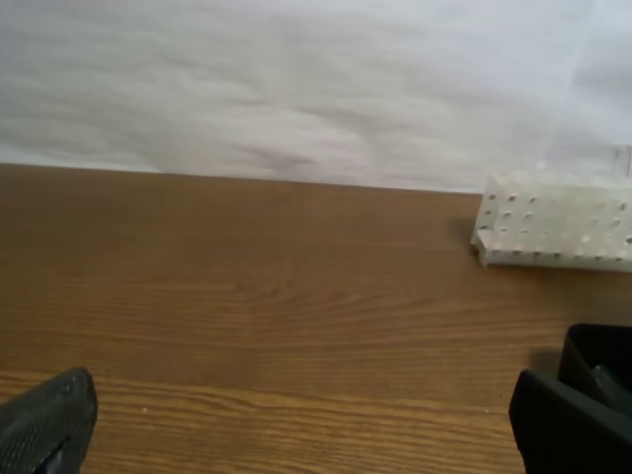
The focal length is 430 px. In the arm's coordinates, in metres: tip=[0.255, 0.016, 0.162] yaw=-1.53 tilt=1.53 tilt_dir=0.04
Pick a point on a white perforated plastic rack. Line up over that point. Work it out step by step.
White perforated plastic rack: pixel (574, 221)
Spot straight below the gripper: below the image
Error right in the image ≈ 0.266 m
Error up in the image ≈ 0.341 m
Image right, in the arm's axes = (cos(yaw), sin(yaw)) = (cos(-1.53), sin(-1.53)) = (0.041, -0.999)
Image up, in the arm's axes = (-sin(yaw), cos(yaw)) = (0.999, 0.041)
Move = error right * image right + error up * image up = 0.266 * (0.041, -0.999) + 0.341 * (0.999, 0.041) = (0.352, -0.252) m
Target = tip + move = (0.255, 0.016) + (0.352, -0.252) = (0.607, -0.236) m
Distance to move = sqrt(0.352^2 + (-0.252)^2) = 0.433 m
Already lined up (within 0.02 m)? 0.433 >= 0.02, so no
